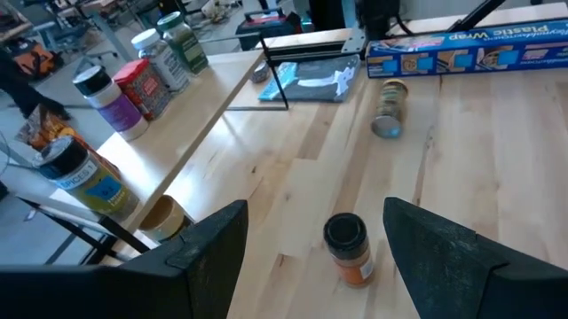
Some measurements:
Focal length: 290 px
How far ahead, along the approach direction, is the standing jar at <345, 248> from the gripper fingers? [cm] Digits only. 14.2
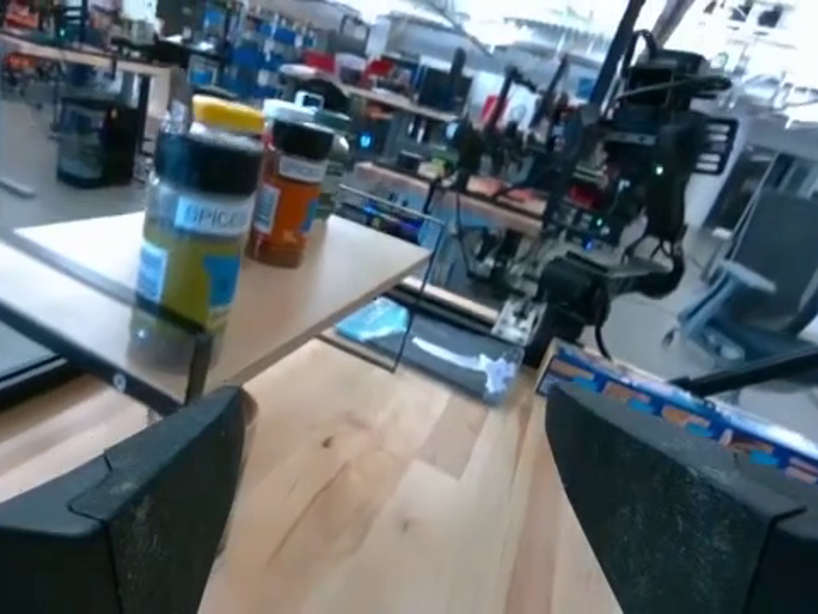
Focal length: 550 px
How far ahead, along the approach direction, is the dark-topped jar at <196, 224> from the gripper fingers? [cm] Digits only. 12.8
